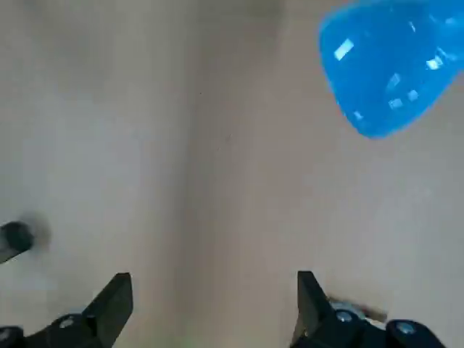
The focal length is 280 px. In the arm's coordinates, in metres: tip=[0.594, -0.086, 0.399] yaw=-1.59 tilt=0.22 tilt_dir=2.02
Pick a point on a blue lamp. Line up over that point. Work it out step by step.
Blue lamp: at (388, 69)
Spot straight below the gripper: (270, 159)
Offset right in the picture ≈ 0.103 m
Offset up in the picture ≈ 0.116 m
Picture right, in the arm's axes = (cos(yaw), sin(yaw)) = (cos(-1.59), sin(-1.59)) = (-0.019, -1.000)
Picture up, in the arm's axes = (-sin(yaw), cos(yaw)) = (1.000, -0.019)
Move = offset right * picture right + offset up * picture up = 0.103 * (-0.019, -1.000) + 0.116 * (1.000, -0.019) = (0.114, -0.105) m
New position = tip + move = (0.594, -0.086) + (0.114, -0.105) = (0.708, -0.191) m
Length of the move = sqrt(0.114^2 + (-0.105)^2) = 0.155 m
Lined up before moving (within 0.02 m)? 0.155 >= 0.02, so no
